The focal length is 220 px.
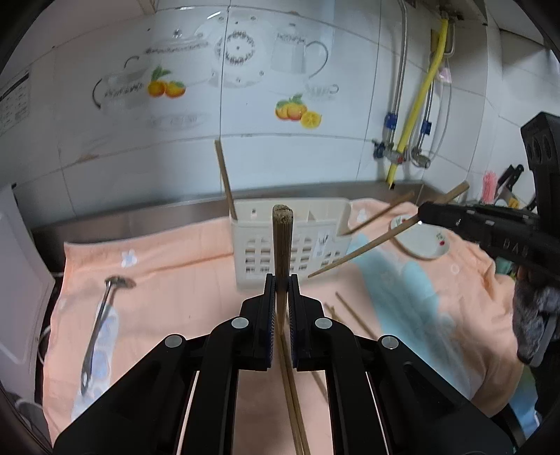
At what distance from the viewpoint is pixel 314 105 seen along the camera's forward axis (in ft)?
1.218

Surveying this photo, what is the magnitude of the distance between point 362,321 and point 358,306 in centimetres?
3.5

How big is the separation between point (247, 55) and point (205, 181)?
245 millimetres

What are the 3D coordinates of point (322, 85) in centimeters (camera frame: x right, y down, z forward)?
(7.8, -27.4, 35.0)

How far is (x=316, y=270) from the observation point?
356 millimetres

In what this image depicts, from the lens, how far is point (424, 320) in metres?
0.309

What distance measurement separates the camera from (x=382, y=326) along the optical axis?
0.309m

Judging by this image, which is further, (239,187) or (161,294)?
(239,187)

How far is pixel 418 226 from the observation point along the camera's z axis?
21.47 inches

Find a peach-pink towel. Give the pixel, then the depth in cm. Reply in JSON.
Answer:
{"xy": [182, 280], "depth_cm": 35.1}

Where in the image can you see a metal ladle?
(93, 338)

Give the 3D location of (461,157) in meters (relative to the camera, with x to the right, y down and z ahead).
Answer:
(0.549, -0.212, 0.467)

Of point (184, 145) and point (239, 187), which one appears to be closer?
point (184, 145)

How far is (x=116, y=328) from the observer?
23.2cm

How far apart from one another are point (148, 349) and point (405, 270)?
515 mm

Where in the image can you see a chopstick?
(282,238)

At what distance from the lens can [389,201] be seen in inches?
22.55

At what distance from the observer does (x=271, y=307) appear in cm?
9.1

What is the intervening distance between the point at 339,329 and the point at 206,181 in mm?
370

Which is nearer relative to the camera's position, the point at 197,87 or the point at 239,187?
the point at 197,87
